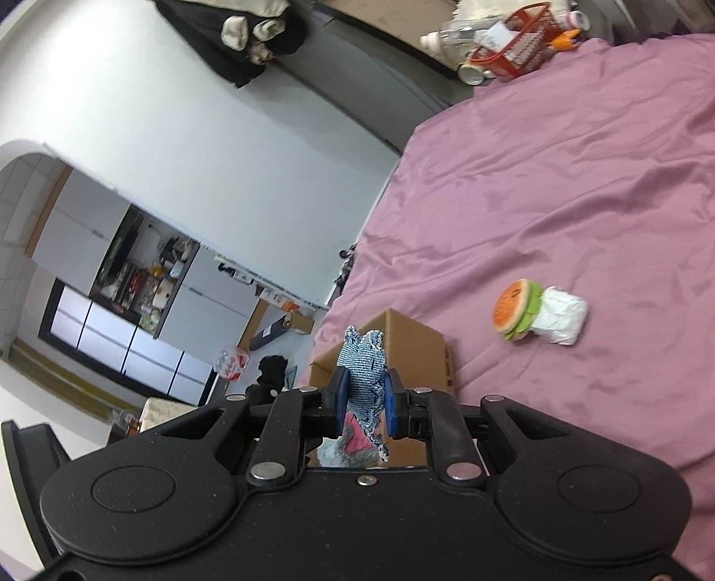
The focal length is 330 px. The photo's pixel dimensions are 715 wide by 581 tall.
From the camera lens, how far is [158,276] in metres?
2.347

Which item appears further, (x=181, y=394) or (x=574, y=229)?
(x=181, y=394)

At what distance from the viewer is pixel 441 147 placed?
0.545 meters

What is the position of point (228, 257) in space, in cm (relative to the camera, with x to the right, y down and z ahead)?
(-62.2, -16.9, 140.4)

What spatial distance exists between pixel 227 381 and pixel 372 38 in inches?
102.08

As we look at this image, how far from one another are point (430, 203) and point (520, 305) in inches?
11.65

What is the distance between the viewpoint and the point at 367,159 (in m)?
1.595

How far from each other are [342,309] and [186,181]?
109.4cm

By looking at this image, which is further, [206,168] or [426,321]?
[206,168]

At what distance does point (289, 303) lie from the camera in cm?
192.8

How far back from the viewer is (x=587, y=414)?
19.1cm

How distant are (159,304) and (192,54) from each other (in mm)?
1800

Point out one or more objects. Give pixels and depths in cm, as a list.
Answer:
- blue denim heart (362,367): 13.7 cm
- white wad (561,315): 22.1 cm
- burger plush (516,309): 25.2 cm

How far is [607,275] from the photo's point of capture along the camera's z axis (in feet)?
0.719

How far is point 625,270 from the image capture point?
206mm

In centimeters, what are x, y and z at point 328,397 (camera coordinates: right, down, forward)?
(-1.2, 3.3, 10.3)

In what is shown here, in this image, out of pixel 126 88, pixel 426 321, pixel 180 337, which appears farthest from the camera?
pixel 180 337

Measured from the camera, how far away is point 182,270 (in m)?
2.239
